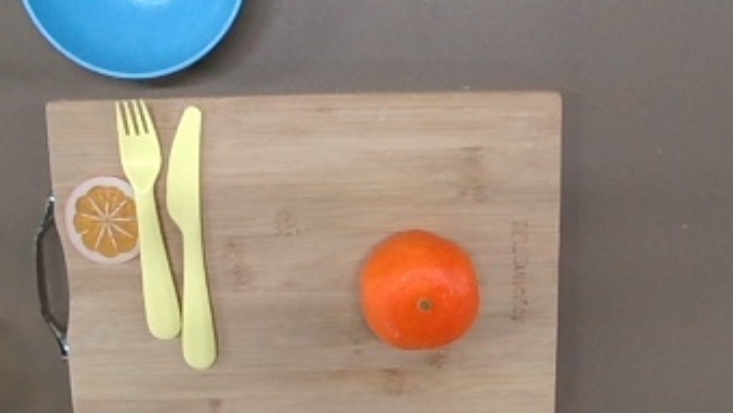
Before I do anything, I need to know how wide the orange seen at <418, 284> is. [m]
Something like 0.072 m.
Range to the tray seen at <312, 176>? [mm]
541 mm.
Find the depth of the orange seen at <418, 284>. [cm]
Roughly 49.5 cm from the viewpoint.
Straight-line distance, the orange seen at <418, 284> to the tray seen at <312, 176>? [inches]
Just about 4.1 in.
